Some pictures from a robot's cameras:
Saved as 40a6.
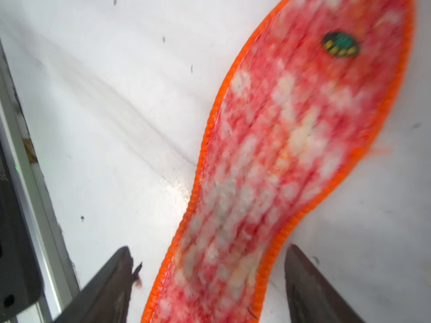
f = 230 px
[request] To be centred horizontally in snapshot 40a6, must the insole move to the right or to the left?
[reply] Left
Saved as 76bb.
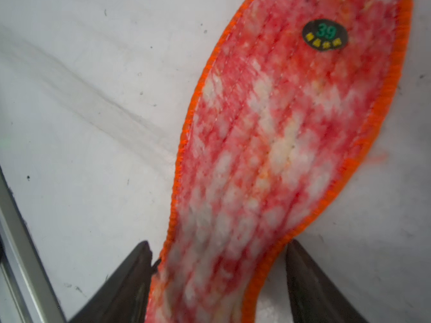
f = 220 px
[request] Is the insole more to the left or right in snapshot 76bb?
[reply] Right
